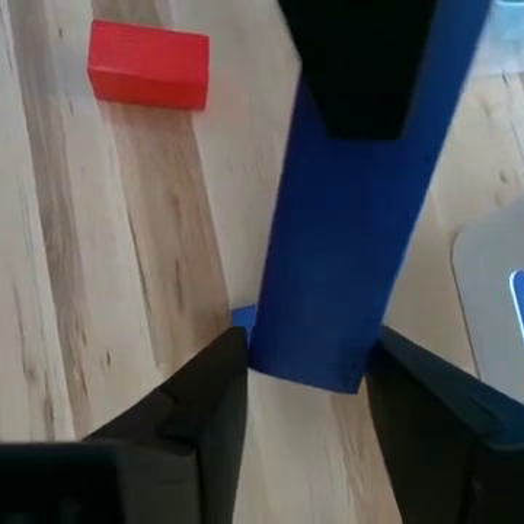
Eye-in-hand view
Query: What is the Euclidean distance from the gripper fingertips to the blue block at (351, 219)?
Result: About 36 millimeters.
